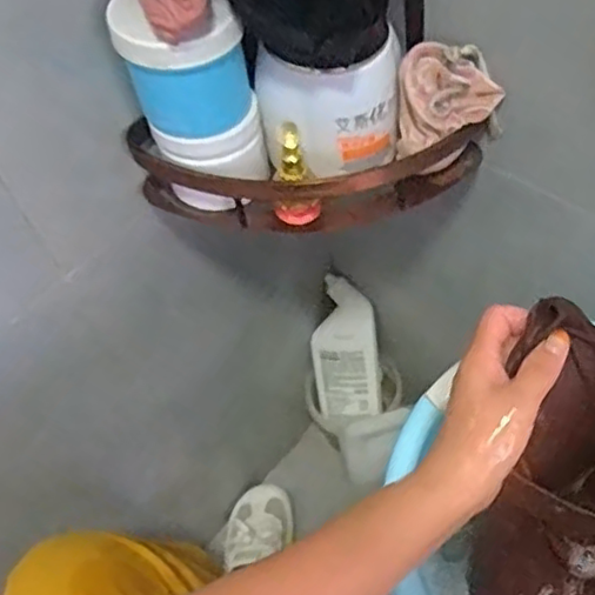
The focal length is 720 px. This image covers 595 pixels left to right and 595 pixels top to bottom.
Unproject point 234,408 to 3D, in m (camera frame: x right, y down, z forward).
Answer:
(-0.080, 0.149, 0.969)

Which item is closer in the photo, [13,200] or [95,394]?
[13,200]

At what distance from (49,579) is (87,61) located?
15.09 inches

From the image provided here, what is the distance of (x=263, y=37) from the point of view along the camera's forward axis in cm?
56.0

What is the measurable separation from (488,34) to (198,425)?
0.571 metres

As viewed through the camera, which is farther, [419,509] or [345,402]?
[345,402]

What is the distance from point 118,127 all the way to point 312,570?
39.1cm

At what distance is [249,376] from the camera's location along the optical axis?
0.962m

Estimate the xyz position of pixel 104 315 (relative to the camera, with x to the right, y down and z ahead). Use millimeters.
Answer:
(-173, 21, 706)

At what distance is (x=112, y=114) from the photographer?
0.605 metres

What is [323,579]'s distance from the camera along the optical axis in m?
0.369

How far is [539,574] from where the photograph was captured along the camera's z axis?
1.729ft

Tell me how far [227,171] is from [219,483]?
1.784 ft

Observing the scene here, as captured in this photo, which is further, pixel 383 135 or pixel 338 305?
pixel 338 305

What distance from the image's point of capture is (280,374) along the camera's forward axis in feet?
3.307

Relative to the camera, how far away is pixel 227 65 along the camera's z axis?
57.7cm

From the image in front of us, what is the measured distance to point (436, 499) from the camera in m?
0.386

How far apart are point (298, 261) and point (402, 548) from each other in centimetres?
56.4

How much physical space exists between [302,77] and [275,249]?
324 millimetres

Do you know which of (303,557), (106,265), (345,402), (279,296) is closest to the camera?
(303,557)

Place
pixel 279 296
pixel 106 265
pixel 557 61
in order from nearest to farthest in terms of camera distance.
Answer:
pixel 557 61, pixel 106 265, pixel 279 296

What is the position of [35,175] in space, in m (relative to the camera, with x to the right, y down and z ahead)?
(-0.185, -0.084, 0.581)

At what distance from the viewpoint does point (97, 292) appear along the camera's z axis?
0.680m
